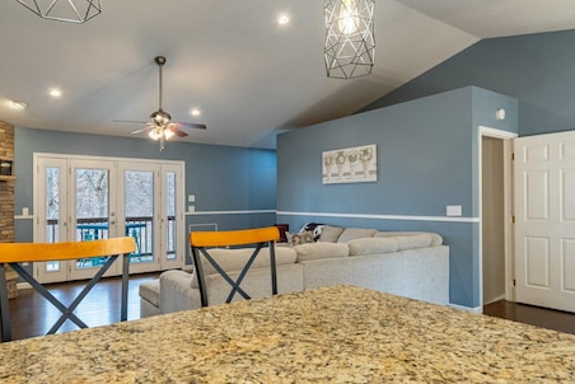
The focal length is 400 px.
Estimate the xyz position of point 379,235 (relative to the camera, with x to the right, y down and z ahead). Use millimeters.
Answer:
(1172, 571, 5163)

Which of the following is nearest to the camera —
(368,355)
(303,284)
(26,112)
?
(368,355)

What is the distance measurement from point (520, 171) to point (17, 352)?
5.29 meters

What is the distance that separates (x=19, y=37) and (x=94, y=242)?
3423 millimetres

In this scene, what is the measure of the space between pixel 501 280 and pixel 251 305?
5.05 m

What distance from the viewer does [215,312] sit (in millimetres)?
1188

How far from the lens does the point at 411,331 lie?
3.33 feet

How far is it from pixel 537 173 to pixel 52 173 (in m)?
6.63

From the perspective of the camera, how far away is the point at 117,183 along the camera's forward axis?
6618mm

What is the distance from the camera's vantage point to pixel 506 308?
4.72 meters

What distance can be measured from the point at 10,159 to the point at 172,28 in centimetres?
341

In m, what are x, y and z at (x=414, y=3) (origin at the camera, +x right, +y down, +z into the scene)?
(1.29, -1.94, 4.32)

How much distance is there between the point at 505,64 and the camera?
17.2ft

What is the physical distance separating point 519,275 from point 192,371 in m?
5.14

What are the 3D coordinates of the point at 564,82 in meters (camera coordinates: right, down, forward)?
(3.13, -1.23, 4.77)

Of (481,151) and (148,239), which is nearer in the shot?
(481,151)

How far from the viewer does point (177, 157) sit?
7334 millimetres

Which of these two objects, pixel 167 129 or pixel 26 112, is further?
pixel 26 112

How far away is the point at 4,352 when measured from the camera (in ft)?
2.76

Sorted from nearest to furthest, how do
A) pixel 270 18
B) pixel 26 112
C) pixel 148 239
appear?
1. pixel 270 18
2. pixel 26 112
3. pixel 148 239

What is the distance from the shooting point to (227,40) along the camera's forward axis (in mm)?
4510

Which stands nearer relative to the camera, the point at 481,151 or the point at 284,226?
the point at 481,151

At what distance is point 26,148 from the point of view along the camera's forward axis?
5.87 metres
